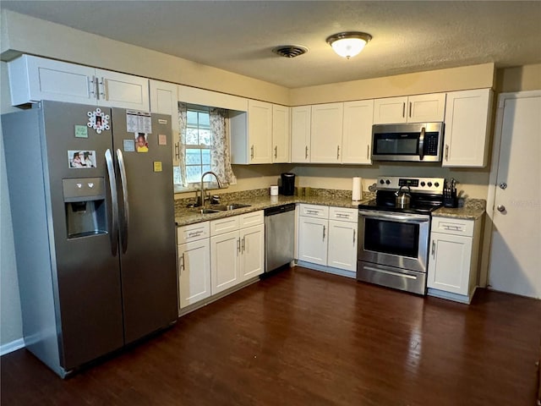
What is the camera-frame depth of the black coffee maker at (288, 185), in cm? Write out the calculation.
Edges: (288, 172), (286, 196)
Real span parallel to the image plane ≈ 34.2 cm
Apparent span = √((288 - 286)² + (196 - 172)²) = 24 px
Focal length ≈ 340 px
Distance = focal length · real span / apparent span = 340 · 34.2 / 24 = 484.5 cm
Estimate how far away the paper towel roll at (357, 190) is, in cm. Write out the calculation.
Edges: (357, 176), (356, 201)
Real span parallel to the image plane ≈ 32.0 cm
Apparent span = √((357 - 356)² + (201 - 176)²) = 25 px
Distance = focal length · real span / apparent span = 340 · 32.0 / 25 = 435.2 cm
